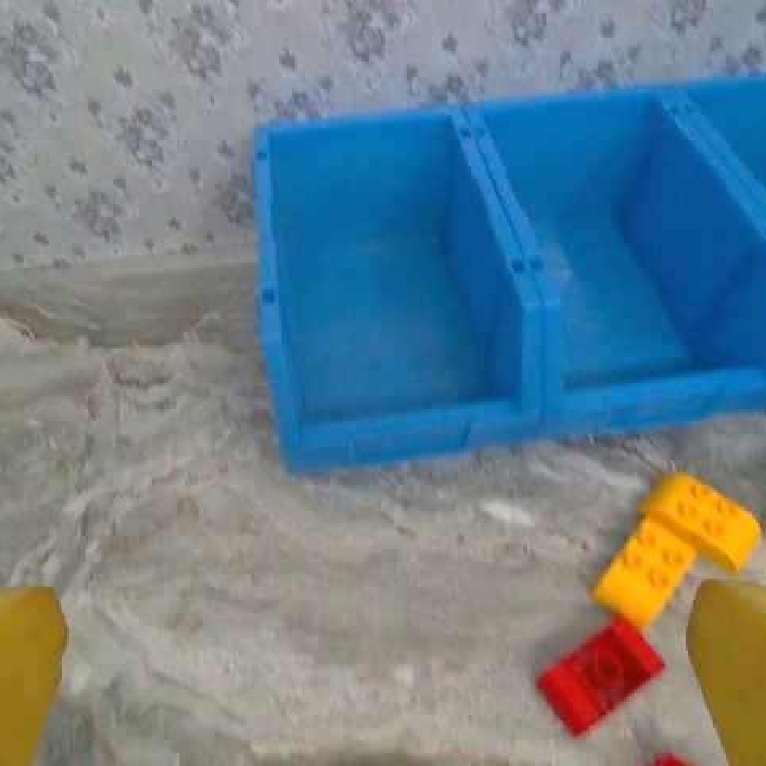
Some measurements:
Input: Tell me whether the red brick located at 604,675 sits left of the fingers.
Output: nope
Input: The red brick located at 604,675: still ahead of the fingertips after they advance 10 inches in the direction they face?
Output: nope
